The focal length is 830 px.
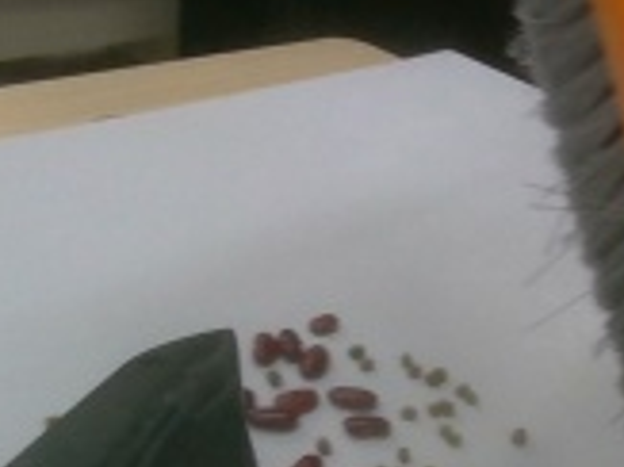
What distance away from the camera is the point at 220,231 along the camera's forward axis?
0.365m

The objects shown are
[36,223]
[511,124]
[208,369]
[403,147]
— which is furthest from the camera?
[511,124]

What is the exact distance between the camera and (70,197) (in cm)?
37.8

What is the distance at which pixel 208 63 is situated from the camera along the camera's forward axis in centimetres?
59.0

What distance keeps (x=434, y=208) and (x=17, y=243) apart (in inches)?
6.96

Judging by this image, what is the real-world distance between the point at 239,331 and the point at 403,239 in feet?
0.329

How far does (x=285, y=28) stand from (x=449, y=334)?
4.152ft

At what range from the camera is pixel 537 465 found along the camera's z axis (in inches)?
9.97

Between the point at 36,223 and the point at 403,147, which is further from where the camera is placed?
the point at 403,147

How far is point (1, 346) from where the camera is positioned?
0.951 ft

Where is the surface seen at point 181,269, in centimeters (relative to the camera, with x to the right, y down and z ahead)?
(-4.8, 1.5, 33.7)

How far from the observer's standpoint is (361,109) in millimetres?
499

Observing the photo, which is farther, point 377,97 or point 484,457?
point 377,97

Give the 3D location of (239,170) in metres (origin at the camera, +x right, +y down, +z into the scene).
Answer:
(-0.032, -0.029, 0.415)

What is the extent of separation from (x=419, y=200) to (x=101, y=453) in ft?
1.122

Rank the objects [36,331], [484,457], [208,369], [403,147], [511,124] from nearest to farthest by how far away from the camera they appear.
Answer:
[208,369] → [484,457] → [36,331] → [403,147] → [511,124]

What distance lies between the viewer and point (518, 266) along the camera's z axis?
1.185ft

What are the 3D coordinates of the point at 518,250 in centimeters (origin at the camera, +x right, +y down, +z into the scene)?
(9.4, 0.7, 37.3)

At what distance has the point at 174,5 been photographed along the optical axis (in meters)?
1.682

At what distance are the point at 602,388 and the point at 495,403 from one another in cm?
4.4

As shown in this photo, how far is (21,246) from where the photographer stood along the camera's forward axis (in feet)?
1.123

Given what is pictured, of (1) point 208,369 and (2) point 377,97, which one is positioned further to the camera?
(2) point 377,97

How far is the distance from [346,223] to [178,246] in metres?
0.074
